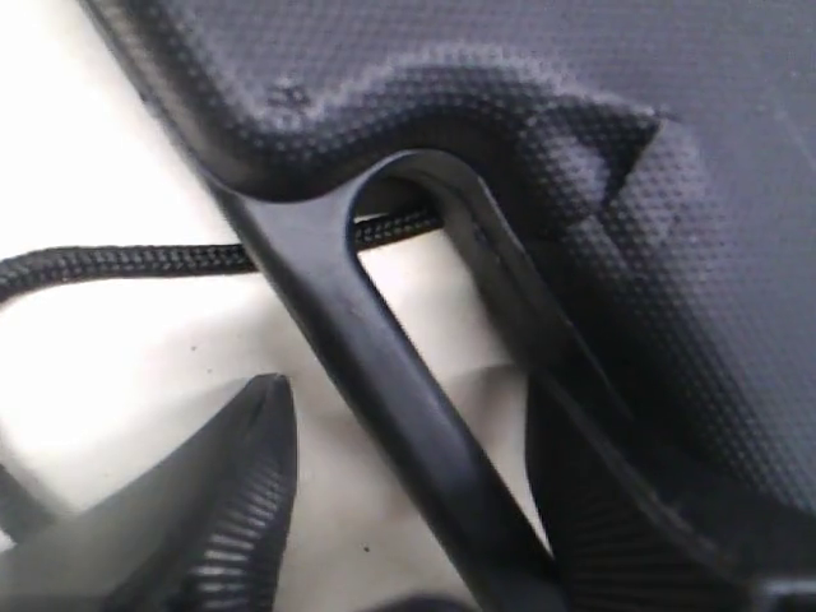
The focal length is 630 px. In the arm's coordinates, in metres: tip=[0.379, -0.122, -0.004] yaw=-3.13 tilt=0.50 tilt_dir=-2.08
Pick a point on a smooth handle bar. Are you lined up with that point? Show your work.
Smooth handle bar: at (381, 383)
Where the gripper would land: (414, 444)
Error right in the image ~ -0.012 m
Error up in the image ~ 0.014 m
Image right, in the arm's axes = (cos(yaw), sin(yaw)) = (cos(-3.13), sin(-3.13)) = (-1.000, -0.012)
Image up, in the arm's axes = (-sin(yaw), cos(yaw)) = (0.012, -1.000)
Move = error right * image right + error up * image up = -0.012 * (-1.000, -0.012) + 0.014 * (0.012, -1.000) = (0.012, -0.014) m
New position = tip + move = (0.379, -0.122) + (0.012, -0.014) = (0.391, -0.136) m
Length of the move = sqrt(0.012**2 + (-0.014)**2) = 0.018 m
Lined up (within 0.02 m)? 0.018 < 0.02, so yes
